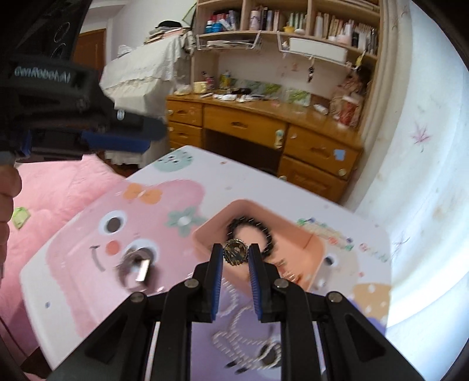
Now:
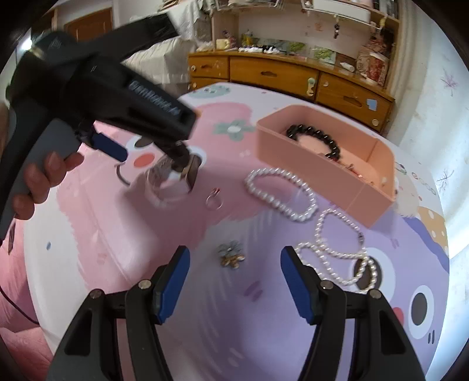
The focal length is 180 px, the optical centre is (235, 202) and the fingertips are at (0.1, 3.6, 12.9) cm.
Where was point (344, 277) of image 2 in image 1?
[251, 356]
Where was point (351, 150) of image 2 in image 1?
[290, 238]
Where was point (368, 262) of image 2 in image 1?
[273, 347]
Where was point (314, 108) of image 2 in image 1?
[256, 203]
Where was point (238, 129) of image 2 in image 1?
[187, 221]
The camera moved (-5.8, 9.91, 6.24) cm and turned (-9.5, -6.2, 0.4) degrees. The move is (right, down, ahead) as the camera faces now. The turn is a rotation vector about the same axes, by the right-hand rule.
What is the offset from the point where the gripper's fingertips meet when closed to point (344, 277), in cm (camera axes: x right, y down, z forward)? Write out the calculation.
Same point in image 1: (251, 356)
Lens distortion: too large to triangulate
Depth by eye ~ 13.0 cm
Right of the camera ~ 9.9 cm
Down from the camera ~ 6.8 cm
Offset = (right, down, depth) - fingertips = (9.9, 6.8, 13.0) - (0.1, 3.6, 12.9) = (9.8, 3.2, 0.1) cm
Between the fingers? no
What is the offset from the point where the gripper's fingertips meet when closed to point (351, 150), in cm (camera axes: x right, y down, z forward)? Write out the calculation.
Same point in image 1: (290, 238)
Lens distortion: too large to triangulate
Depth by eye ~ 23.5 cm
Right of the camera ~ 18.6 cm
Down from the camera ~ -8.3 cm
Offset = (right, down, depth) - fingertips = (18.6, -8.3, 23.5) - (0.1, 3.6, 12.9) = (18.5, -11.9, 10.6) cm
Between the fingers? no
